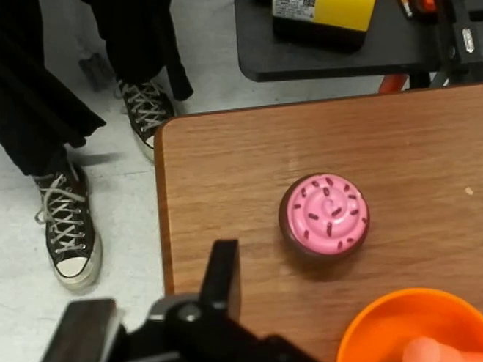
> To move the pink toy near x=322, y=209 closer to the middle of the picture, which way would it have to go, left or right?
left
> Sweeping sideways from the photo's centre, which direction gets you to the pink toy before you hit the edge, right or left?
right
